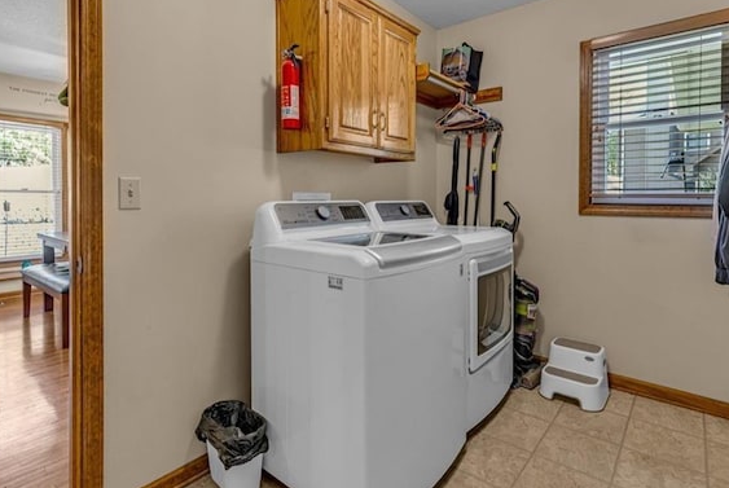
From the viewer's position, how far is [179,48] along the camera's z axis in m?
1.56

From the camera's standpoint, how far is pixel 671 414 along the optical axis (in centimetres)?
208

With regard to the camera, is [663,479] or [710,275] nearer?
[663,479]

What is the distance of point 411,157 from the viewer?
7.73 feet

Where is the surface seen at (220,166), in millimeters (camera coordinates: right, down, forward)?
(-575, -312, 1707)

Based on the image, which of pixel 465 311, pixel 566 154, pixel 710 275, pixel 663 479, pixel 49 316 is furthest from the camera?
pixel 49 316

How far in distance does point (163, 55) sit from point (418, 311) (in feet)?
4.16

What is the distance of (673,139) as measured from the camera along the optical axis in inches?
84.9

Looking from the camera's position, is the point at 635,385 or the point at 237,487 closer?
the point at 237,487

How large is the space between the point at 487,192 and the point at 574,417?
147cm

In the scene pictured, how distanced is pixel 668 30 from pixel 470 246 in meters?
1.59

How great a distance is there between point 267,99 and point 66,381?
2.15 meters

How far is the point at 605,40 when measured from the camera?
2.29 m

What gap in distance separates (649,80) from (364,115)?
5.19ft

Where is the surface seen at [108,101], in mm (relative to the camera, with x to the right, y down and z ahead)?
(-818, -455, 1376)

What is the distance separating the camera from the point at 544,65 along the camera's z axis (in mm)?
2518

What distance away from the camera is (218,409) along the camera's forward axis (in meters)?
1.69

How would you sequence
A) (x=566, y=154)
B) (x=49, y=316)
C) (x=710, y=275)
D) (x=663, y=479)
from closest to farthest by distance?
(x=663, y=479)
(x=710, y=275)
(x=566, y=154)
(x=49, y=316)

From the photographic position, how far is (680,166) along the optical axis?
2140 millimetres

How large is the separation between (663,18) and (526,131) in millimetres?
844

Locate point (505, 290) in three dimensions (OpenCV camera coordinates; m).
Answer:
(0.76, 0.25, 2.22)

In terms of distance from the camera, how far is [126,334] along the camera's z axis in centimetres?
146

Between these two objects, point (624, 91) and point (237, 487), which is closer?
point (237, 487)
